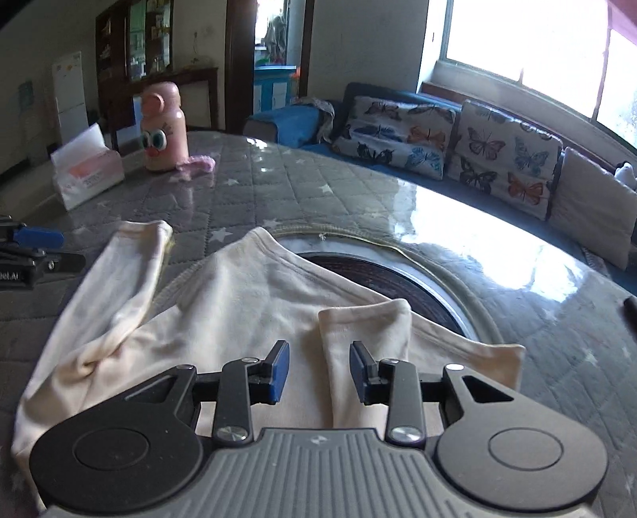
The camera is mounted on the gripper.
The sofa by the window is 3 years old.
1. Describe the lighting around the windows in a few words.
Very bright and overexposed
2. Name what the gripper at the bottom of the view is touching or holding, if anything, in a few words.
Possibly the cream cloth; contact is unclear
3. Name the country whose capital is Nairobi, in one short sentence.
Nairobi is the capital of Kenya.
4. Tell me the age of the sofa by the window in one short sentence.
The sofa by the window is 3 years old.
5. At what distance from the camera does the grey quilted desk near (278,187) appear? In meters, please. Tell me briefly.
From the viewpoint of this photo, the grey quilted desk near (278,187) is 0.401m away.
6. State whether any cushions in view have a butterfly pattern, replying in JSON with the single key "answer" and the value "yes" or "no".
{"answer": "yes"}
